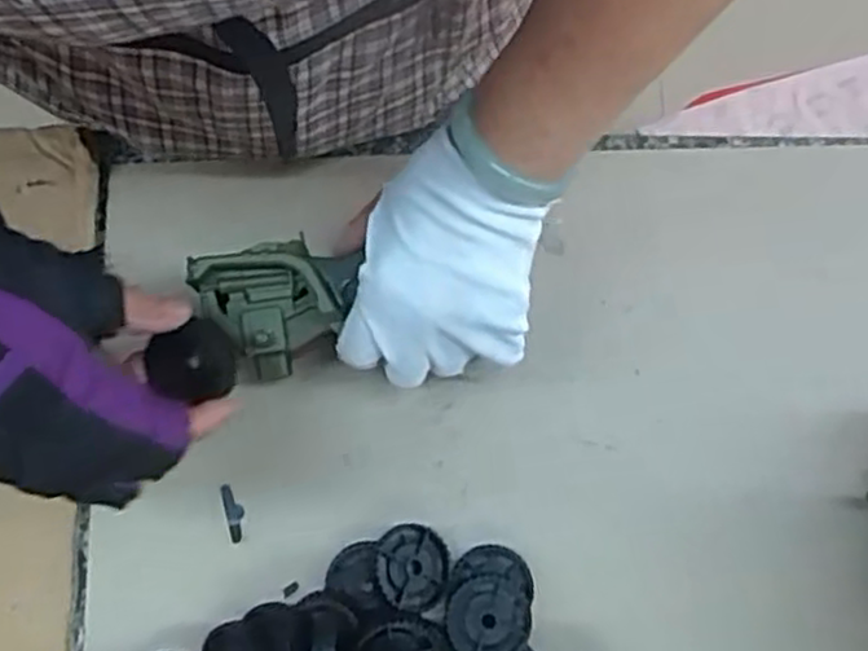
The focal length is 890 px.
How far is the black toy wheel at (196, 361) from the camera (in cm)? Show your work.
Edge pixels: (141, 361), (238, 361)
Actual size ≈ 4.7 cm
Apparent size = 238 − 141 = 97 px
Depth = focal length × actual size / apparent size = 890 × 4.7 / 97 = 43.1 cm
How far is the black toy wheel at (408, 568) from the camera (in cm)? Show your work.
Edge pixels: (414, 523), (414, 613)
Actual size ≈ 4.8 cm
Apparent size = 613 − 523 = 90 px
Depth = focal length × actual size / apparent size = 890 × 4.8 / 90 = 47.5 cm
